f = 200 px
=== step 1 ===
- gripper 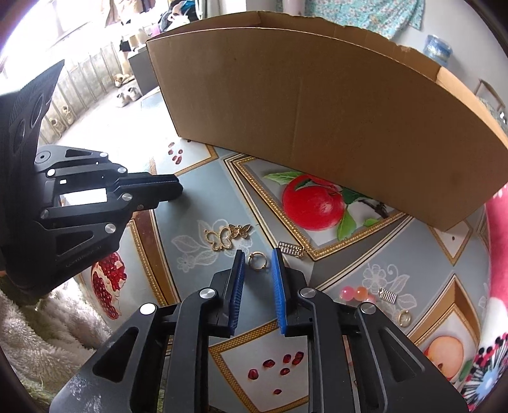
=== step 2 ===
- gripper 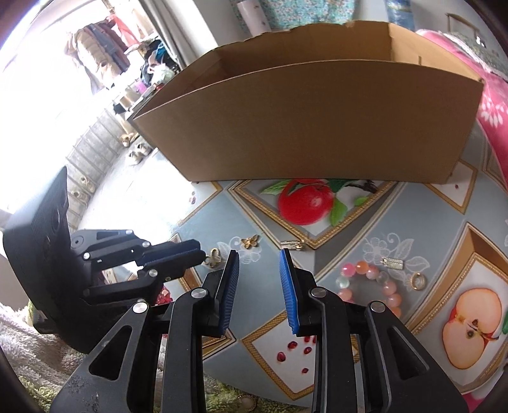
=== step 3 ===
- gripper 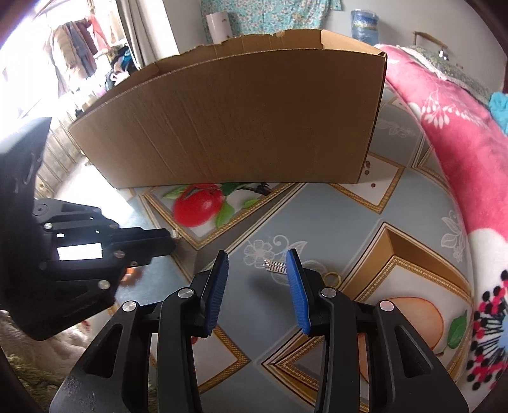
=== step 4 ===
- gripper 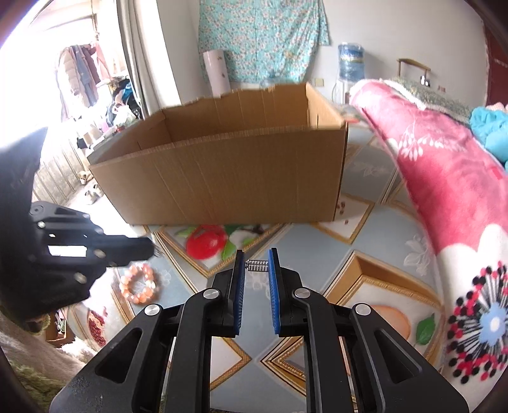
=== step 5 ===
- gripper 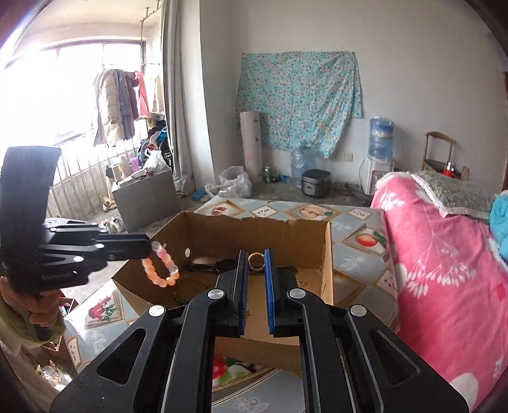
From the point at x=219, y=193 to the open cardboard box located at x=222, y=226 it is 1336 mm.
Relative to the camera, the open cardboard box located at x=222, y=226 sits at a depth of 376 mm.
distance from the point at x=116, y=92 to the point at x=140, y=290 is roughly 2111 mm
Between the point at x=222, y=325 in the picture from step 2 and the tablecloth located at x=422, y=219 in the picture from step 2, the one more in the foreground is the point at x=222, y=325 in the picture from step 2.
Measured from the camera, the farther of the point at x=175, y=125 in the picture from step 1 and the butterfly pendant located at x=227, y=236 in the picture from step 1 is the point at x=175, y=125 in the picture from step 1.
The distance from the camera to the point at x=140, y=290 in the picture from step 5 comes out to 259 mm.
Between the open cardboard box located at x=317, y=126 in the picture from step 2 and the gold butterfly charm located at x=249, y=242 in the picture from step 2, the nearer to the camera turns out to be the open cardboard box.
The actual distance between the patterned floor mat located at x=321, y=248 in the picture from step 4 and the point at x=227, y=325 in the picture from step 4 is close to 142 mm.
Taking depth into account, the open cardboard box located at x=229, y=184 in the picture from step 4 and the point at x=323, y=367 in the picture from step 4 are 161 mm apart.
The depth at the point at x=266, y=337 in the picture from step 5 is 242 mm.
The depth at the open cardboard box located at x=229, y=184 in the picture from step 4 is 179 mm.
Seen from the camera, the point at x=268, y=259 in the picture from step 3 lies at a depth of 134 mm.
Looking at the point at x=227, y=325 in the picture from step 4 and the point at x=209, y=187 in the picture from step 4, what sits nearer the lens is the point at x=227, y=325 in the picture from step 4.
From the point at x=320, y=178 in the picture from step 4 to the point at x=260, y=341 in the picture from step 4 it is 147 mm.
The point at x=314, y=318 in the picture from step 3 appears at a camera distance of 67 mm.
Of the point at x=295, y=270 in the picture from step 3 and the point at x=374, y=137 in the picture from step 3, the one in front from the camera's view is the point at x=295, y=270 in the picture from step 3.
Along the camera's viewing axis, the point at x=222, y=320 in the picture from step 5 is 66 mm out.
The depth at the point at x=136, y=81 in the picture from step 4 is 1235 mm.
